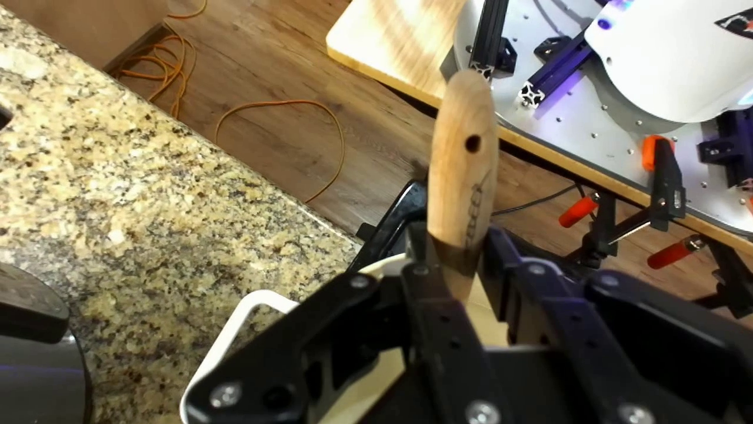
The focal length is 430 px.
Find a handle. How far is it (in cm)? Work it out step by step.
Position in the image: (463, 142)
Opposite edges: (427, 183), (495, 189)
Apparent size = √((495 - 427)² + (189 - 183)²) = 68 px
Physical size ≈ 2.3 cm
Depth = focal length · physical size / apparent size = 430 · 2.3 / 68 = 14.5 cm
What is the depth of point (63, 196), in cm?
42.9
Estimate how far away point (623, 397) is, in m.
0.072
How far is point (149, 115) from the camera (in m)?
0.473
